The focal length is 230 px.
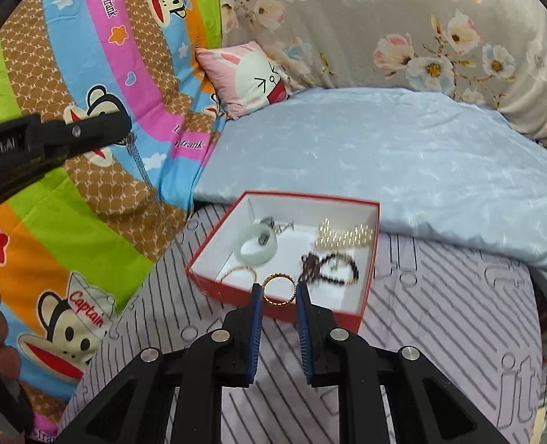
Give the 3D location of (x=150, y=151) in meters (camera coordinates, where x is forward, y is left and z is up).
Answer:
(0.522, 0.314, 0.185)

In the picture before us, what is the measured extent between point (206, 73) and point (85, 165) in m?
0.658

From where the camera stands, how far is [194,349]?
66 millimetres

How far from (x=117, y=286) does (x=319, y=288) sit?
1.203ft

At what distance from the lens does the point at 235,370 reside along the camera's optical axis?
6.2cm

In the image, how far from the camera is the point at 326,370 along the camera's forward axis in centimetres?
6.1

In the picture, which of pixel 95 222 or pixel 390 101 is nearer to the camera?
pixel 95 222

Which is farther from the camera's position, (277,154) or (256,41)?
(256,41)

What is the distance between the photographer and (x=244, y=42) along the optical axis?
0.871 metres

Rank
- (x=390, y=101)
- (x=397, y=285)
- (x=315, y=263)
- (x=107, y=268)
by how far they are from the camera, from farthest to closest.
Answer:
(x=390, y=101) → (x=107, y=268) → (x=315, y=263) → (x=397, y=285)

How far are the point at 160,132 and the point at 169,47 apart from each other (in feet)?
1.039

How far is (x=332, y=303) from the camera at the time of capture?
0.280m

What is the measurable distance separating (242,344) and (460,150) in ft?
2.155

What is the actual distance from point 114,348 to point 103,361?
0.035 m

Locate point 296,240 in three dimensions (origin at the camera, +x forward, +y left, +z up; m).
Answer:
(0.378, -0.037, -0.030)

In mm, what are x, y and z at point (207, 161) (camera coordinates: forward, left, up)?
(593, 175, 162)

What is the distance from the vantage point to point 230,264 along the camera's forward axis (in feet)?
1.202

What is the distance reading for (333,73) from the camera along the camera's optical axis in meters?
0.870

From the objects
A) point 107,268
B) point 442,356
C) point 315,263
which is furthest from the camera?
point 107,268

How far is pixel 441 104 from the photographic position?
25.90 inches

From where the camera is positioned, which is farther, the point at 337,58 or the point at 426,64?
the point at 337,58

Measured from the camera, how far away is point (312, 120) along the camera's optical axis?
26.81 inches

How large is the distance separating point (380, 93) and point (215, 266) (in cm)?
91.2
